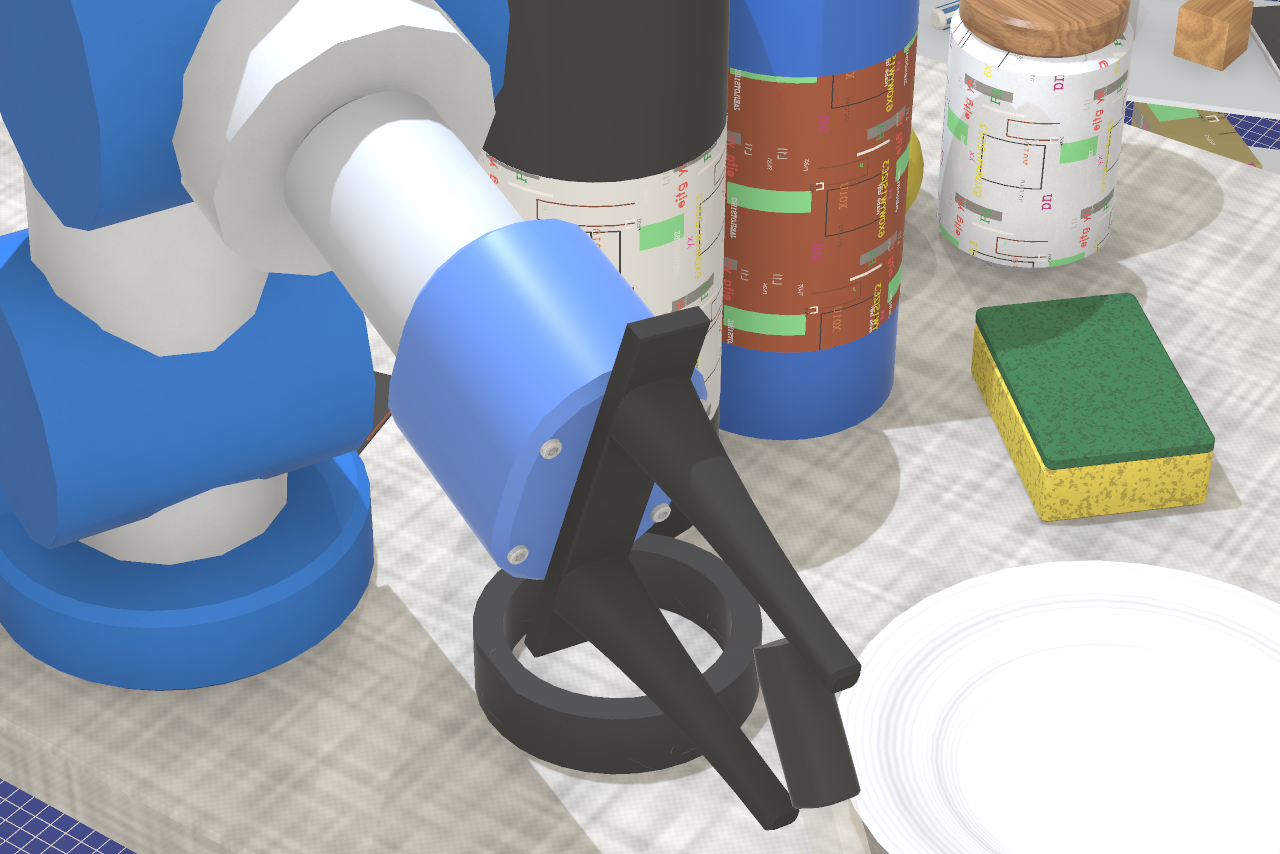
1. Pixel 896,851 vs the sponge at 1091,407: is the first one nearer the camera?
Yes
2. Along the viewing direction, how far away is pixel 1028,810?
About 946 millimetres
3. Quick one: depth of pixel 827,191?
About 1045 millimetres
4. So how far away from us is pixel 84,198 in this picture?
About 743 millimetres
